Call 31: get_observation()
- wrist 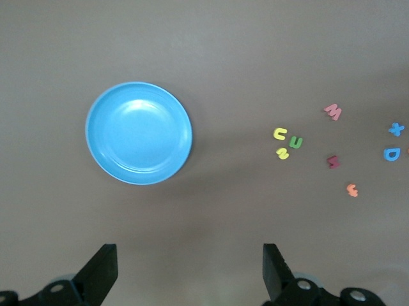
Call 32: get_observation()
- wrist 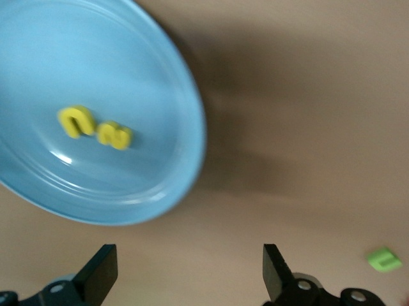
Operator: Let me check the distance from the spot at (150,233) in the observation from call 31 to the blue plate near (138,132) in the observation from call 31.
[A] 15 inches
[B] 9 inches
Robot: B
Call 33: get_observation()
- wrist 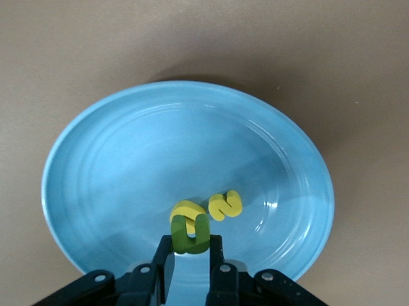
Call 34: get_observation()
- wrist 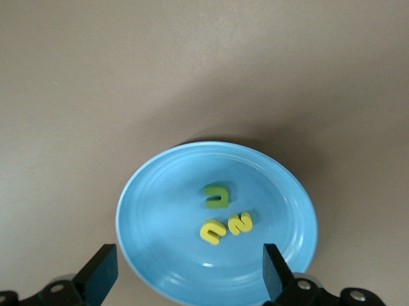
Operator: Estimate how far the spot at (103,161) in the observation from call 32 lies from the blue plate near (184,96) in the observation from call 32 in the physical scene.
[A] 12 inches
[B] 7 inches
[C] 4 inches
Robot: C
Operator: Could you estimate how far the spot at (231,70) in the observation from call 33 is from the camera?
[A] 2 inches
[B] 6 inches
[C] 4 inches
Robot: B
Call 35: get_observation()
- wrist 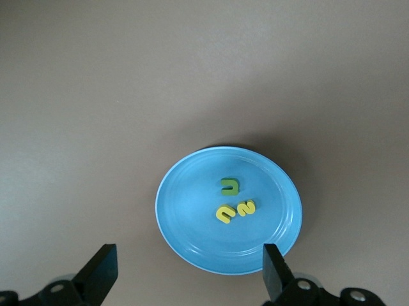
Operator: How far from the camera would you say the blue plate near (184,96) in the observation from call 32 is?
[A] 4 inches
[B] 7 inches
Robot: B
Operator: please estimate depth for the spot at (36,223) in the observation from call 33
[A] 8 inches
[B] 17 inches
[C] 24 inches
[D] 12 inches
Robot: A
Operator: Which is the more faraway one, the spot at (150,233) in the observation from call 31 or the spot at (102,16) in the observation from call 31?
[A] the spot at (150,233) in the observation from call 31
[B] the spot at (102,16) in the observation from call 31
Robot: A
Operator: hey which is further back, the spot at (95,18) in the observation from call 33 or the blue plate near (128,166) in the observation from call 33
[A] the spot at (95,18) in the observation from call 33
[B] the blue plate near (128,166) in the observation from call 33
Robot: B
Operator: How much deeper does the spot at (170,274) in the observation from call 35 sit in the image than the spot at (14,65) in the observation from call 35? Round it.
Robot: 3 inches
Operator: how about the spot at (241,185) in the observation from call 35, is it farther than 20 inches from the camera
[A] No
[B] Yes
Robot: A
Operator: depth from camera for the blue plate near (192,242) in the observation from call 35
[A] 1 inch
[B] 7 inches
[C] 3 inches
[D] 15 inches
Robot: D
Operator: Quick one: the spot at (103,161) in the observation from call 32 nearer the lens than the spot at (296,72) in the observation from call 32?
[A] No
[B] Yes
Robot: A
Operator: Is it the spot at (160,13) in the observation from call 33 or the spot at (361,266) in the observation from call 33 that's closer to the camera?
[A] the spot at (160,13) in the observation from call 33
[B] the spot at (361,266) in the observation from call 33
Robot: A
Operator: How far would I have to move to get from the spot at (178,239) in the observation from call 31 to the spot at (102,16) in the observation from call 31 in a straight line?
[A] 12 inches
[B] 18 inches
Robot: B
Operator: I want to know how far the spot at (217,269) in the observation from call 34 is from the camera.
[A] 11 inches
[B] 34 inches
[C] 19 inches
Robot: A
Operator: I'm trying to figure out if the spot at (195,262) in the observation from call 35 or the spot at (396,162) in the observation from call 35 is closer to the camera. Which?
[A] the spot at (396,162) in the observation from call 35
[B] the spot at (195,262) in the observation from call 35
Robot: A
